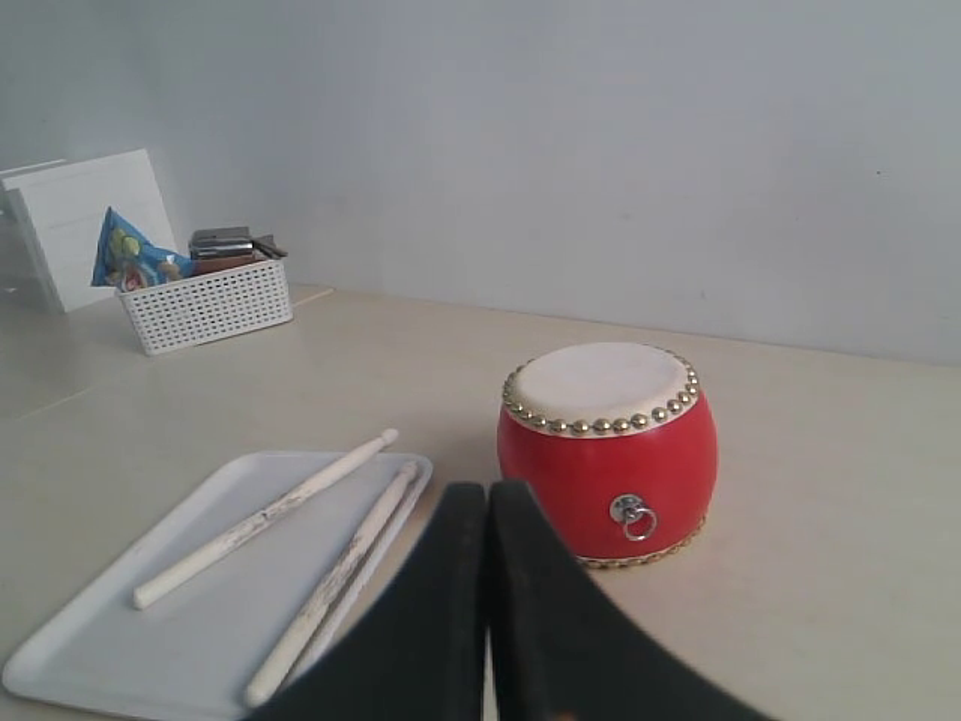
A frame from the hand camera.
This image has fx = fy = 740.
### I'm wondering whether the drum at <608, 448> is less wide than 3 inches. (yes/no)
No.

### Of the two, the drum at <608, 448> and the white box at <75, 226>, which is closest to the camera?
The drum.

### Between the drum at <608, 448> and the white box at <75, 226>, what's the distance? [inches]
48.3 inches.

